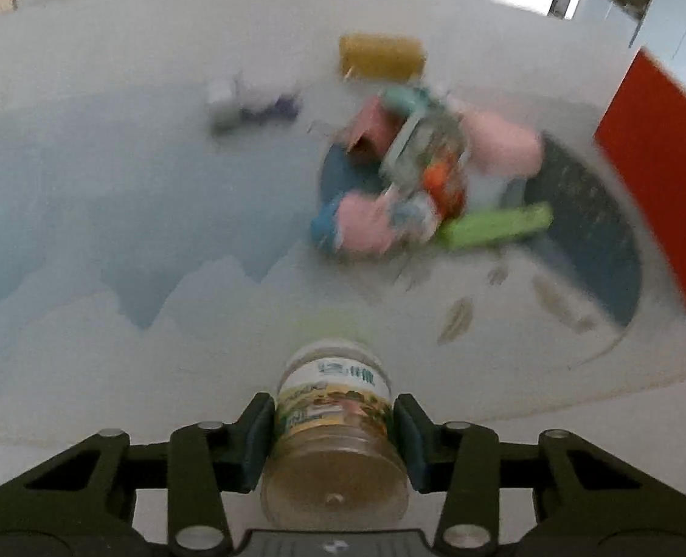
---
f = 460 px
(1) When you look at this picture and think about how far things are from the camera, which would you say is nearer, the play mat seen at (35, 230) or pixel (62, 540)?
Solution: pixel (62, 540)
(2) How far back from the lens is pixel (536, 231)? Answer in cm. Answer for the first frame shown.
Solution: 28.5 cm
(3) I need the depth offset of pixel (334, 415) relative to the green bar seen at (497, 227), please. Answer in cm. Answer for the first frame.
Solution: -14.6 cm
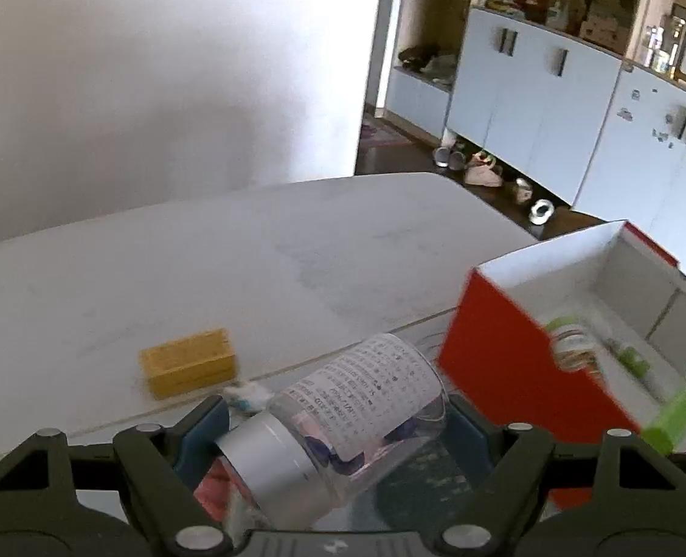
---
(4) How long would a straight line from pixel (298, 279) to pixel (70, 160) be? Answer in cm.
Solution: 87.4 cm
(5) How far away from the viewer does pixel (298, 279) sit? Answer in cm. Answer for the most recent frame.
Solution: 46.4 cm
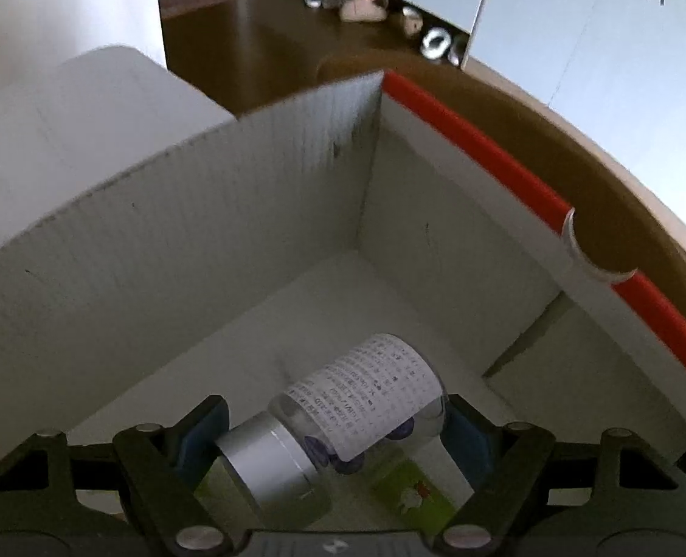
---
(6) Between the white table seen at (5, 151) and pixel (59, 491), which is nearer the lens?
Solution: pixel (59, 491)
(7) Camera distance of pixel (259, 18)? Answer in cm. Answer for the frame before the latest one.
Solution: 102.1 cm
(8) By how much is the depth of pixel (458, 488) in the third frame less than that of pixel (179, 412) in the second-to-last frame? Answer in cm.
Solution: 14.4 cm
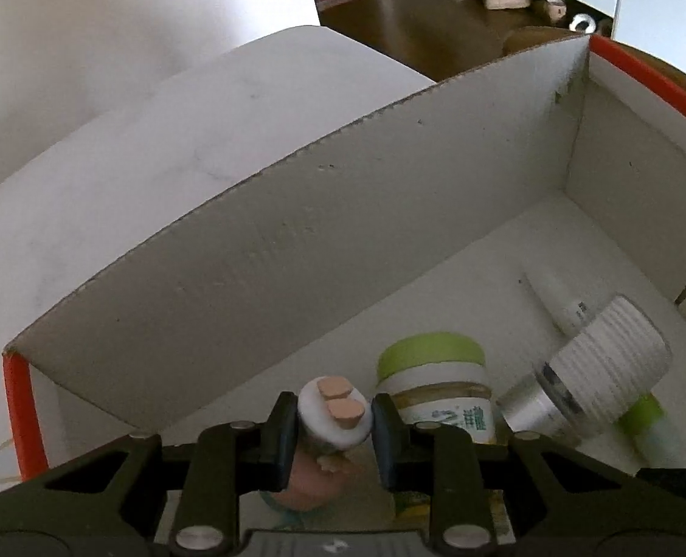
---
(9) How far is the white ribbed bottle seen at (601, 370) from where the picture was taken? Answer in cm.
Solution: 14.2 cm
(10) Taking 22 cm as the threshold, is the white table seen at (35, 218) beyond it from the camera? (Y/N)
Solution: Y
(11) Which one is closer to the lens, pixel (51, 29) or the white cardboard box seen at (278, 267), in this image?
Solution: the white cardboard box seen at (278, 267)
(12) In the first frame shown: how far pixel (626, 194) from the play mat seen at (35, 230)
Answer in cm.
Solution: 44.7 cm
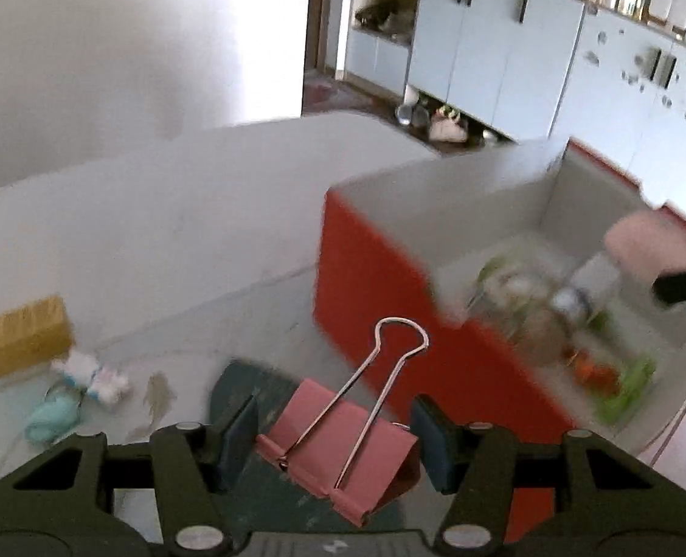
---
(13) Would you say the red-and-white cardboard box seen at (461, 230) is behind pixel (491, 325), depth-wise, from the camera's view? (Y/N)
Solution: Y
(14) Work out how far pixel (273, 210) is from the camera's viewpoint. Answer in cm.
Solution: 41.9 cm
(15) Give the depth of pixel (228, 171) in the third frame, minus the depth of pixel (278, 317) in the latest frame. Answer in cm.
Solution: -17.4 cm
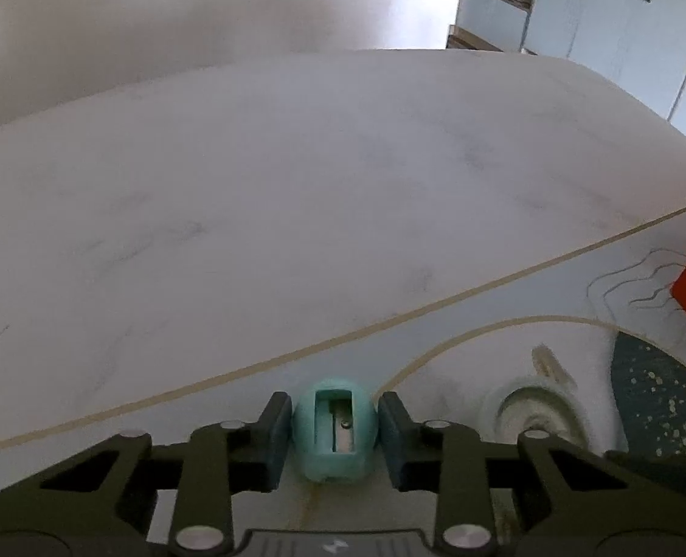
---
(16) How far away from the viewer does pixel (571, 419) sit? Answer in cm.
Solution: 17.3 cm
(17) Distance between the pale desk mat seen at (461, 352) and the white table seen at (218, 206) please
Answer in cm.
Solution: 15.1 cm
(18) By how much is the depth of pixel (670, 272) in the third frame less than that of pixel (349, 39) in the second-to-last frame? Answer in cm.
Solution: 254.7 cm
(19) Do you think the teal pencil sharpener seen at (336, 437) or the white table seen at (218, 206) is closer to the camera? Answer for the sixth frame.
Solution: the teal pencil sharpener
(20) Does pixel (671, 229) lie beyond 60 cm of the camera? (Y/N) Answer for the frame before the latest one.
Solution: N
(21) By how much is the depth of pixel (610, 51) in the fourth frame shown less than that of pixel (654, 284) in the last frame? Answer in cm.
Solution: 7.8 cm
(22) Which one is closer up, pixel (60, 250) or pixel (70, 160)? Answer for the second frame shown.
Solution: pixel (60, 250)
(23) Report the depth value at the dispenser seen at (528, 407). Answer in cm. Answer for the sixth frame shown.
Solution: 17.8 cm
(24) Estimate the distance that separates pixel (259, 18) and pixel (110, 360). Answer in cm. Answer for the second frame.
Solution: 99.8 cm
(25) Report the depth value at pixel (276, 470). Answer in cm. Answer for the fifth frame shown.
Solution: 23.4 cm
